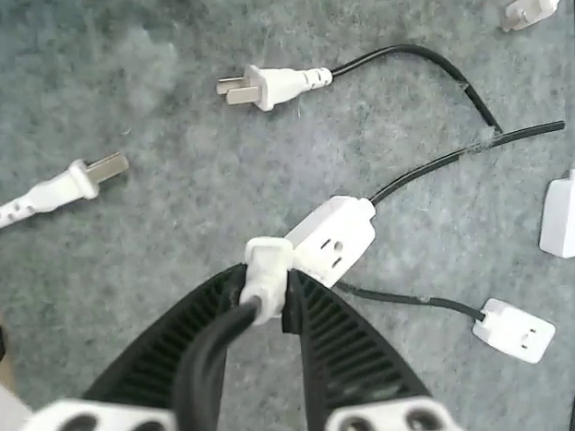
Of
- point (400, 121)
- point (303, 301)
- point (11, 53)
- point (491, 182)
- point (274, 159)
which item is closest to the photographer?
point (303, 301)

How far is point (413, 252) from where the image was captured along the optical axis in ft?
0.81

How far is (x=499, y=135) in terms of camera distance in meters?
0.25

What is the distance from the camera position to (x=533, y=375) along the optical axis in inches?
12.22

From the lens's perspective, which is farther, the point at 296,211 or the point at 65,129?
the point at 296,211

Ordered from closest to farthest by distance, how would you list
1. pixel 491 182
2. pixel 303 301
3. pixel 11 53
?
1. pixel 303 301
2. pixel 11 53
3. pixel 491 182

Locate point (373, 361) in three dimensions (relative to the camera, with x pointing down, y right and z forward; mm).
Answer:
(32, 19, 92)

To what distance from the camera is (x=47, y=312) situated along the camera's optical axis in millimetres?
184

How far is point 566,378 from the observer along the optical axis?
1.070 feet

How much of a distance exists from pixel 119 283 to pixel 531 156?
0.833 ft

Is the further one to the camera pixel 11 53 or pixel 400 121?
pixel 400 121

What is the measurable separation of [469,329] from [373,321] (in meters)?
0.08

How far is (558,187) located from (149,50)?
260mm

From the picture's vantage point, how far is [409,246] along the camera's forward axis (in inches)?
9.69

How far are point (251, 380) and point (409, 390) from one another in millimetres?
160

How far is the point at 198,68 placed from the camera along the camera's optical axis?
186mm

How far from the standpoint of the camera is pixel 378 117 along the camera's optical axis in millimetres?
222

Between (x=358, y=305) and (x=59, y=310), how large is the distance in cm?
15.3

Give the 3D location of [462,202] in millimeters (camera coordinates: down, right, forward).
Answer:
(-8, 107, 254)

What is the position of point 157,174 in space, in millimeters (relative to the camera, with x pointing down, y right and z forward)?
(-18, -59, 189)

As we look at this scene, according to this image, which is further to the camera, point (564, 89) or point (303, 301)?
point (564, 89)

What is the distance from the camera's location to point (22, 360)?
185 millimetres

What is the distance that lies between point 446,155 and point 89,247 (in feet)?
0.64
